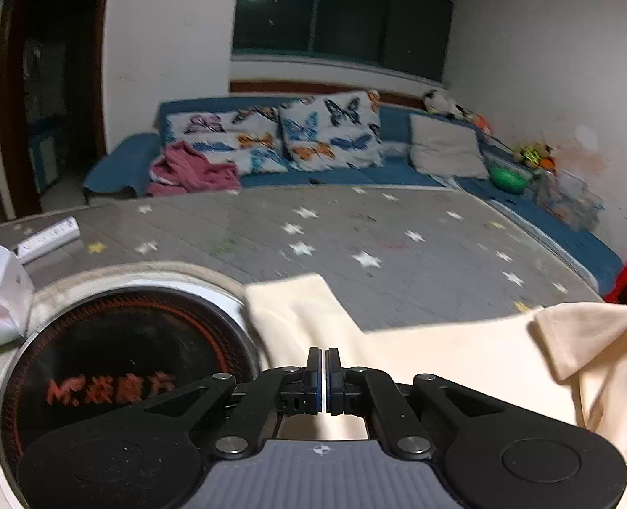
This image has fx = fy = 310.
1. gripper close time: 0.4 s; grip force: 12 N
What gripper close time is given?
0.4 s
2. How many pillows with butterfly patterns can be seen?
There are two pillows with butterfly patterns.
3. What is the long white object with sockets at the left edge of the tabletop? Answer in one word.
Powerstrip
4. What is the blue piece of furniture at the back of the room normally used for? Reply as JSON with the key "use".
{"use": "sitting"}
5. Which is nearest the camera out of pixel column 228, row 169 and the cream cloth located at column 427, row 361? Tell me briefly.
It's the cream cloth located at column 427, row 361.
